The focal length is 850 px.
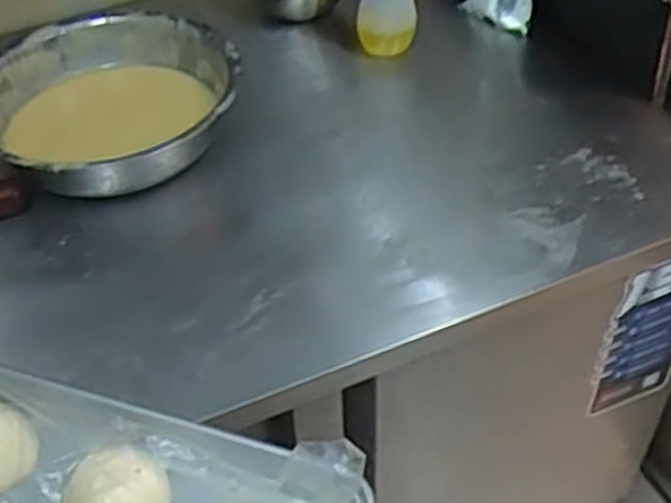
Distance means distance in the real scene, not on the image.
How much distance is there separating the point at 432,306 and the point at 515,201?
0.18 meters

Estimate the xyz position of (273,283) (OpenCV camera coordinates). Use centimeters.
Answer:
(-6.4, 3.3, 86.8)

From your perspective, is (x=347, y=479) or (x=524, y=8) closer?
(x=347, y=479)

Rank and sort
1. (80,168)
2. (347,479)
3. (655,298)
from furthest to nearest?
(655,298), (80,168), (347,479)

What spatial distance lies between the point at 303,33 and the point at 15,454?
0.77 m

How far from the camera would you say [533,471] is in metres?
1.11

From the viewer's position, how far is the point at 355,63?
3.836ft

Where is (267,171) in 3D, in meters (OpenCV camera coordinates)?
(-0.080, -0.095, 1.002)

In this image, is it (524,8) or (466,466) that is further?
(524,8)

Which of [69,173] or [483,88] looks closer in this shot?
[69,173]

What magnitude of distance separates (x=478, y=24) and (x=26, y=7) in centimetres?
77.8

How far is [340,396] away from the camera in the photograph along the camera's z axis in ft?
2.71

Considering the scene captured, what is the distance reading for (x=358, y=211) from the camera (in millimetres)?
947

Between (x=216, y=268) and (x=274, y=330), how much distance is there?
10.8 centimetres

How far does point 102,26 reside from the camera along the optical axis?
3.638 feet

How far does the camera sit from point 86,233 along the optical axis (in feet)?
3.11

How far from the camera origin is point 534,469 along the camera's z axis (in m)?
1.11

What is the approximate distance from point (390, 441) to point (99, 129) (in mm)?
556

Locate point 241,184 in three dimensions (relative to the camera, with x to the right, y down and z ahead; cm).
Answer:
(-10.9, -7.8, 98.6)

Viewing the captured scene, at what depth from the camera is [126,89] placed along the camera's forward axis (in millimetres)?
1129

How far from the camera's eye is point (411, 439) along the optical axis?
37.50 inches

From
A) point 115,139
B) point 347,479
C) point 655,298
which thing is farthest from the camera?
point 115,139

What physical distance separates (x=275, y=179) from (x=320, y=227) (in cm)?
10.5
